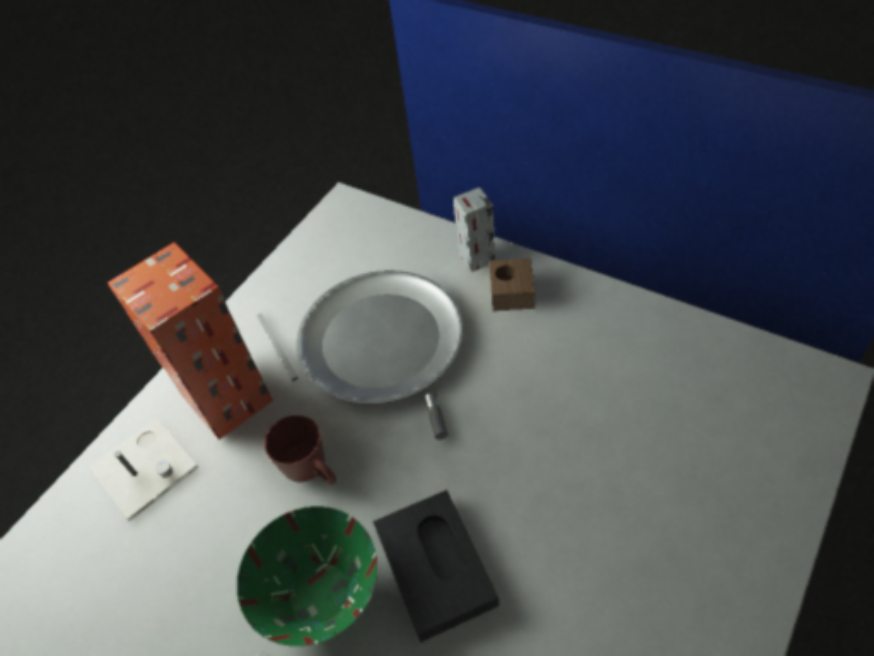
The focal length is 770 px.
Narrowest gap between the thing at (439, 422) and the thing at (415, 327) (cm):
1.0
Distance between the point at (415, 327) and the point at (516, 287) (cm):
16.2
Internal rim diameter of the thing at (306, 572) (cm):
15.9
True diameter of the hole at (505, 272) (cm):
3.2
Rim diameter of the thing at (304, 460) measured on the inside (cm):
7.0
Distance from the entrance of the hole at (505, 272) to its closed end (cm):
2.3
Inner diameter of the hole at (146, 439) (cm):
2.8
